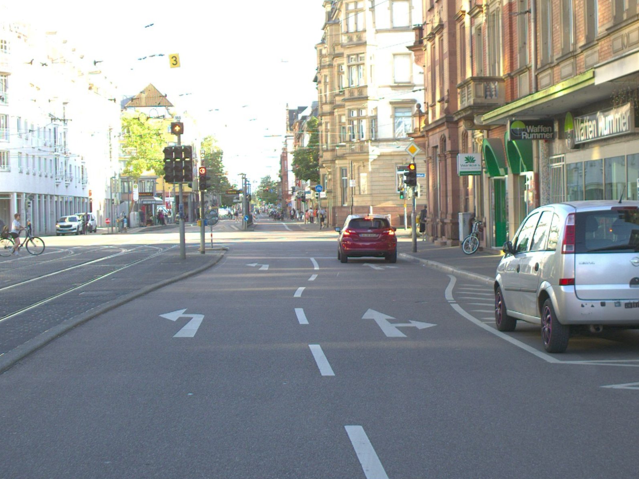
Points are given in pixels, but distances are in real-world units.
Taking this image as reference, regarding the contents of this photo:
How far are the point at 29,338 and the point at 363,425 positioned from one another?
6711 millimetres

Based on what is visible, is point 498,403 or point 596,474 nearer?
point 596,474

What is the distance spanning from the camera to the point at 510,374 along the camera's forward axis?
42.4ft

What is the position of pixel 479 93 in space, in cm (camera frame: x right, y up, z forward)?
(489, 443, 4216)

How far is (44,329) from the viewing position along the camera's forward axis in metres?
16.7

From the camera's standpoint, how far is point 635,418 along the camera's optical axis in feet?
33.9

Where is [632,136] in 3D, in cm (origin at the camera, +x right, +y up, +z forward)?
(629, 205, 2771)

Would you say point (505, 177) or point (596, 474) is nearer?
point (596, 474)

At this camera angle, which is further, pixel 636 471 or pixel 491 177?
pixel 491 177

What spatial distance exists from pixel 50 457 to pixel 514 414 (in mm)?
3739

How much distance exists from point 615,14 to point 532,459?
21.7 m

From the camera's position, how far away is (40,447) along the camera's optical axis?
8748mm

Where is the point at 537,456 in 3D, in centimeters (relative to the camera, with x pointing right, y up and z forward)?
(137, -135, 866)

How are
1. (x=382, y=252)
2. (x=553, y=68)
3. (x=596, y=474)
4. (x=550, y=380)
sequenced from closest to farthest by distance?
(x=596, y=474) < (x=550, y=380) < (x=553, y=68) < (x=382, y=252)

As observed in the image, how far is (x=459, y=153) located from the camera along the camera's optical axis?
51970mm

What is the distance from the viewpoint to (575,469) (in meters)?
8.22

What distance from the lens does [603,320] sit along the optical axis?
14.3 m

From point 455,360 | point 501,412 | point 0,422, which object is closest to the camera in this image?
point 0,422

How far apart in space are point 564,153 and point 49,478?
27.5 meters

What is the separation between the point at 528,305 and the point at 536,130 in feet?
57.5

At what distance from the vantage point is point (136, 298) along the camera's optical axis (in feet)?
74.8

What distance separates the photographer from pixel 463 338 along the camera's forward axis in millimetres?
16533

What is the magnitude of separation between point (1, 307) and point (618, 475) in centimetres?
1458
